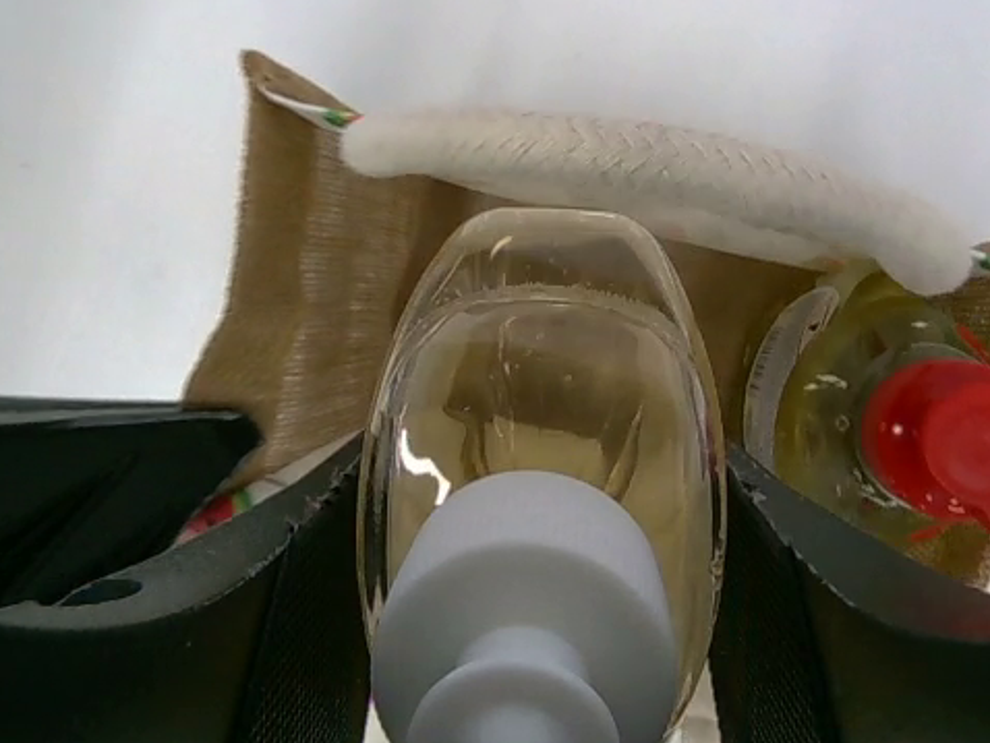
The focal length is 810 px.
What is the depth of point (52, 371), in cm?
38.0
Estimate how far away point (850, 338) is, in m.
0.190
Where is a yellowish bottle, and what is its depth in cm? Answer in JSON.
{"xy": [879, 408], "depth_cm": 15.9}
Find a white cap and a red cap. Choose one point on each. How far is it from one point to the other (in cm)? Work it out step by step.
White cap: pixel (525, 686), depth ≈ 7.9 cm
Red cap: pixel (951, 429), depth ≈ 14.2 cm
Gap across the image ≈ 7.4 cm
Depth gap = 14.2 − 7.9 = 6.3 cm
Distance = √(gap across the image² + depth gap²) = √(7.4² + 6.3²) = 9.7 cm
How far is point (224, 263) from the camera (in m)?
0.373
